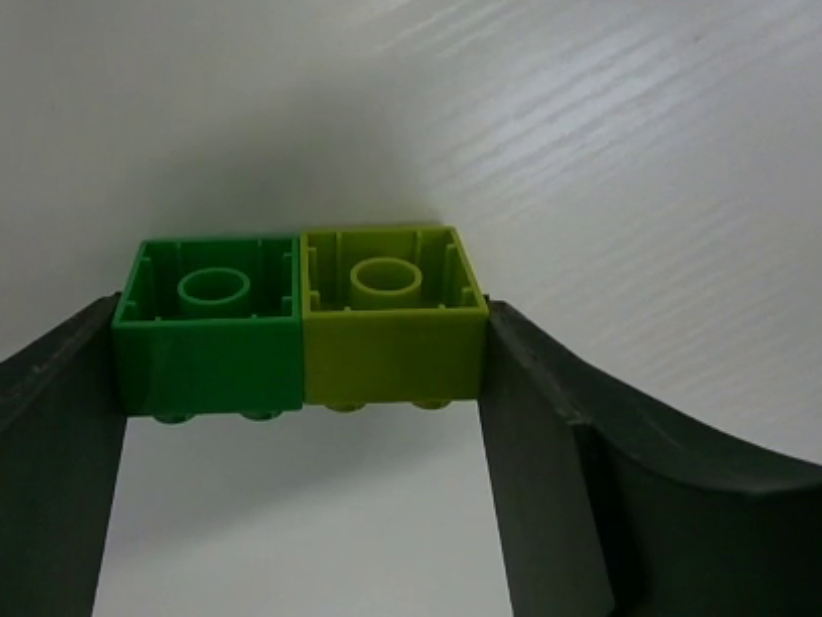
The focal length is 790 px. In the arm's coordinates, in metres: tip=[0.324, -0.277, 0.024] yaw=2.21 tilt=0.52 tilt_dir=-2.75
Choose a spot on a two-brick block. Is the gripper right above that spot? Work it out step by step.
Two-brick block: at (339, 317)
Where the gripper would land: (304, 314)
Error right in the picture ≈ 0.005 m
Error up in the picture ≈ 0.008 m
Picture right, in the arm's axes = (cos(yaw), sin(yaw)) = (cos(2.21), sin(2.21)) = (-0.597, 0.803)
Picture up, in the arm's axes = (-sin(yaw), cos(yaw)) = (-0.803, -0.597)
Move = error right × picture right + error up × picture up = 0.005 × (-0.597, 0.803) + 0.008 × (-0.803, -0.597) = (-0.009, -0.001) m
Target = tip + move = (0.324, -0.277) + (-0.009, -0.001) = (0.315, -0.278) m
Length of the move = √((-0.009)² + (-0.001)²) = 0.009 m
Lined up (within 0.02 m)? 0.009 < 0.02, so yes
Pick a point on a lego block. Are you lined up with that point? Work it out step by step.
Lego block: at (393, 301)
Where the gripper would land: (304, 314)
Error right in the picture ≈ 0.015 m
Error up in the picture ≈ 0.006 m
Picture right, in the arm's axes = (cos(yaw), sin(yaw)) = (cos(2.21), sin(2.21)) = (-0.597, 0.803)
Picture up, in the arm's axes = (-sin(yaw), cos(yaw)) = (-0.803, -0.597)
Move = error right × picture right + error up × picture up = 0.015 × (-0.597, 0.803) + 0.006 × (-0.803, -0.597) = (-0.014, 0.008) m
Target = tip + move = (0.324, -0.277) + (-0.014, 0.008) = (0.310, -0.269) m
Length of the move = √((-0.014)² + 0.008²) = 0.016 m
Lined up (within 0.02 m)? 0.016 < 0.02, so yes
